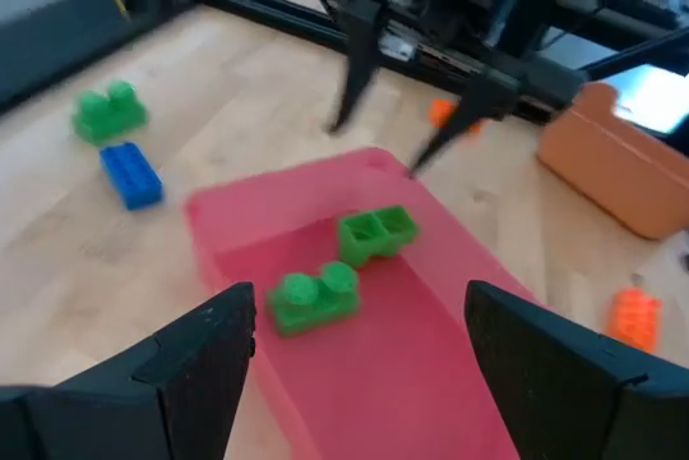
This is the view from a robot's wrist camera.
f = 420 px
Measured along its longest side, the green brick at column 374, row 231 is about 6.7 centimetres.
The estimate for the length of the green block at column 311, row 300 is 6.5 centimetres.
In camera coordinates, the green block at column 311, row 300 has a depth of 28.3 centimetres.
The pink tray at column 377, row 391 and the blue block at column 133, row 178 sit about 25.7 centimetres from each other.
Between the green block at column 311, row 300 and the green brick at column 374, row 231, the distance is 8.8 centimetres.
A grasp on the blue block at column 133, row 178 requires a jaw opening of about 3.3 centimetres.
